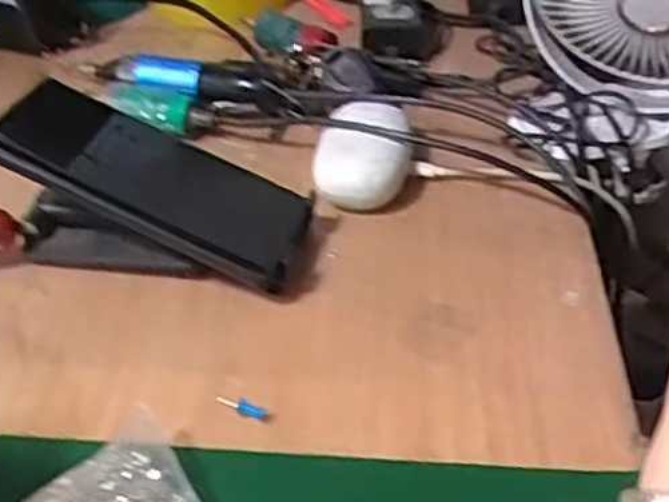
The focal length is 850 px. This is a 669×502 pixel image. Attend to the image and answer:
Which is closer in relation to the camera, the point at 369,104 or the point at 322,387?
the point at 322,387

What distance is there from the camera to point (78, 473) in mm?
344

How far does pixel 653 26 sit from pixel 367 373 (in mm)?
292

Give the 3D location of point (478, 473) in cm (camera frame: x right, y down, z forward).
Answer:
(6.0, 9.3, 35.6)

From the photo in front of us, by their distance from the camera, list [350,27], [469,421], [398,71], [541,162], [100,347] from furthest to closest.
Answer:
[350,27] > [398,71] > [541,162] > [100,347] > [469,421]

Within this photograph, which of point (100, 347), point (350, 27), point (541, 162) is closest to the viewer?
point (100, 347)

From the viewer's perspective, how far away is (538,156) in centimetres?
53.3

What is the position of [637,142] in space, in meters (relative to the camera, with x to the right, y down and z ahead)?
(0.193, -0.069, 0.545)

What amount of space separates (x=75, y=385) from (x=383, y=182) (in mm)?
201

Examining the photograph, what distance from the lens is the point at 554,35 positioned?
1.910ft

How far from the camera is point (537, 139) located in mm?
553

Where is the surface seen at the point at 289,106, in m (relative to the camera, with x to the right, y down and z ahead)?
(-0.031, -0.098, 0.577)

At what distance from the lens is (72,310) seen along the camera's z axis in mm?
448

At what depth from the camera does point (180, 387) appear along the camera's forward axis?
1.313ft

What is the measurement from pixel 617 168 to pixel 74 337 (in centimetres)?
34.6

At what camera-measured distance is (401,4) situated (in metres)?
0.671

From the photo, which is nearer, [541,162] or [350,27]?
[541,162]

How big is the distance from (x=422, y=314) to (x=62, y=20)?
430 millimetres

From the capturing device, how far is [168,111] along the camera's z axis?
566 millimetres

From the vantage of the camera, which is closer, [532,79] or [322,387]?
[322,387]

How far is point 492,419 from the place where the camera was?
0.378 metres

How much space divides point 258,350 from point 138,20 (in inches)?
16.28

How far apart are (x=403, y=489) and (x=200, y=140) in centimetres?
30.5
